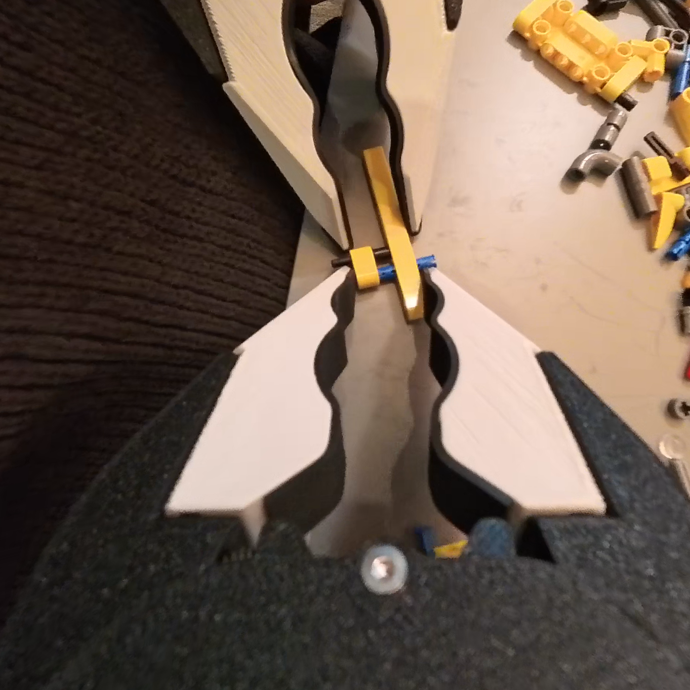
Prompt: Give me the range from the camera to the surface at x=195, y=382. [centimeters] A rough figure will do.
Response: about 9 cm

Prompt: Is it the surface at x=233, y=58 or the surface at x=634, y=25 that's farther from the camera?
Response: the surface at x=634, y=25

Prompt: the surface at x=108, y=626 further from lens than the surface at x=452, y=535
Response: nope

